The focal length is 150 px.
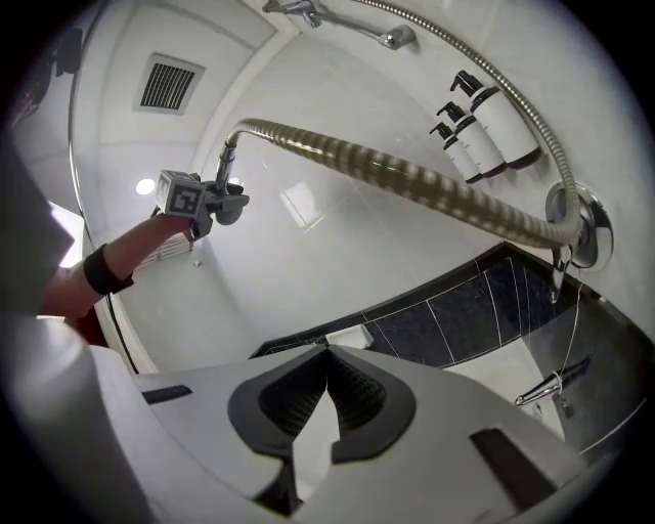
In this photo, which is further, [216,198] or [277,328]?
[277,328]

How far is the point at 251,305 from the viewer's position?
38.51 inches

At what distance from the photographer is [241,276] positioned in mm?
907

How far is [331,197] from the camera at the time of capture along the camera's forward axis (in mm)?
517

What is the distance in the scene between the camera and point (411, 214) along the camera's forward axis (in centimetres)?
43.6

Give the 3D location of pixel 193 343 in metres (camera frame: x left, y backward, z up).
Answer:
(0.860, -0.736, -0.491)

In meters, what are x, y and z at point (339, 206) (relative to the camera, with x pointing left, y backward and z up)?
(-0.035, -0.519, 0.210)

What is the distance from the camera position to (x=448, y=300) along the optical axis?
0.475 m

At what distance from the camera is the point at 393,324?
600mm

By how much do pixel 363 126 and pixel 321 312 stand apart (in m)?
0.768

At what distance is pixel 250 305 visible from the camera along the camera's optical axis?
981 mm

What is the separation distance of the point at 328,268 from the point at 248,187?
54.4 centimetres

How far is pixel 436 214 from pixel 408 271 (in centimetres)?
20.9

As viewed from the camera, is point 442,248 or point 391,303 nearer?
point 442,248

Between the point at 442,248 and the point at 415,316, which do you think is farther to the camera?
the point at 415,316

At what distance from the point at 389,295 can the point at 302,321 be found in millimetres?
493

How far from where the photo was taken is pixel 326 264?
0.623m
